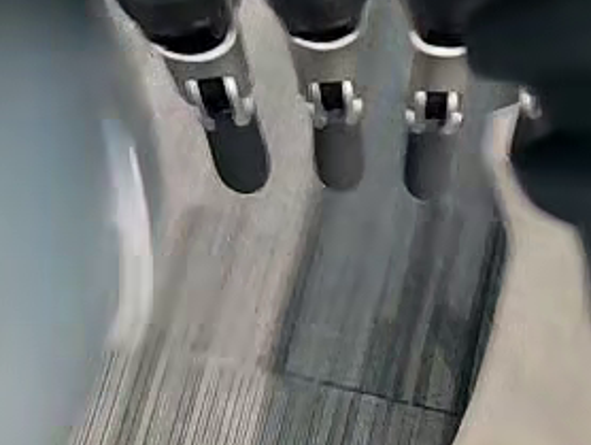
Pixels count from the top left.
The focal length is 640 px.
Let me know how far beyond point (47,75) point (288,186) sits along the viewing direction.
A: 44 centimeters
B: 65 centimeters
A
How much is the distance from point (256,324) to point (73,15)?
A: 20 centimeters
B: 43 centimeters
B
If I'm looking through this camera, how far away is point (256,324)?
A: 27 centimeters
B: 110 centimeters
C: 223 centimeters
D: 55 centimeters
D
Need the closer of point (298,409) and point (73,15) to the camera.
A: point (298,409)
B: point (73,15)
B
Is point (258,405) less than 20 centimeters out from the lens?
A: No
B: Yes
A
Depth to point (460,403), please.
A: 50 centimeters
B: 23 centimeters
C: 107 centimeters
A
